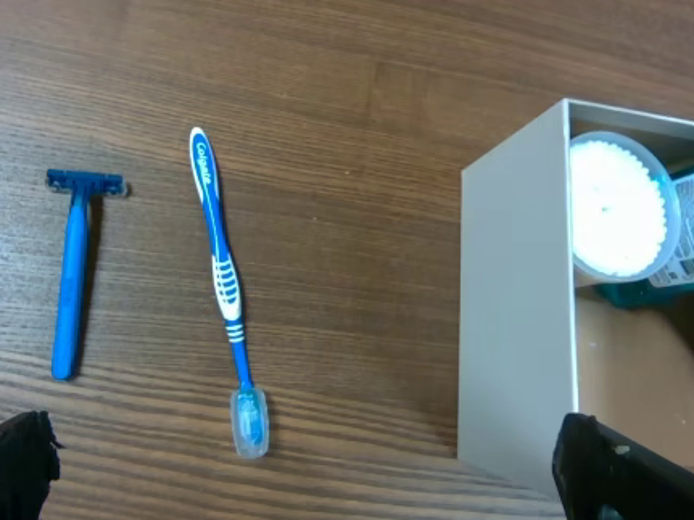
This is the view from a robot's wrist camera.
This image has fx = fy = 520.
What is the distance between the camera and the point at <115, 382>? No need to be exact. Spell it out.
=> Two hundred seventy-two millimetres
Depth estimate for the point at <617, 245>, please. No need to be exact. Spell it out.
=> Two hundred seventy-eight millimetres
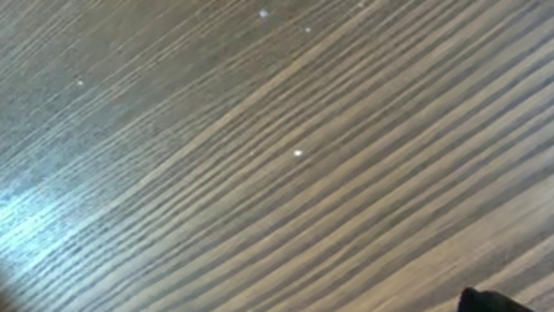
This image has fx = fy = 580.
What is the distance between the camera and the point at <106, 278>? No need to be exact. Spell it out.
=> Three hundred five millimetres
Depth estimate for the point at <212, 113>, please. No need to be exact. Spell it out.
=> Two hundred eighty-two millimetres
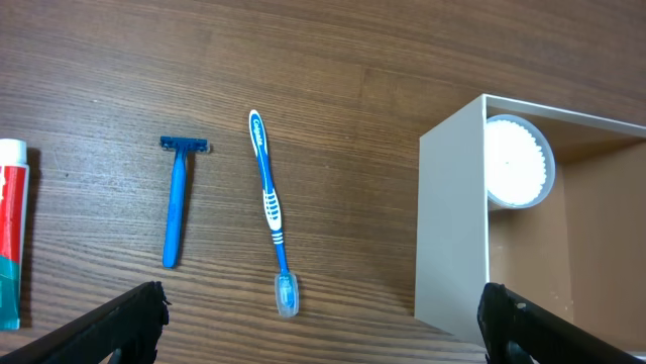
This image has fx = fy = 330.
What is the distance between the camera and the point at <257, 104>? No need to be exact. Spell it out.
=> Three hundred twenty-two millimetres
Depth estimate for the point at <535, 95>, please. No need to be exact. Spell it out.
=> Three hundred ninety-six millimetres
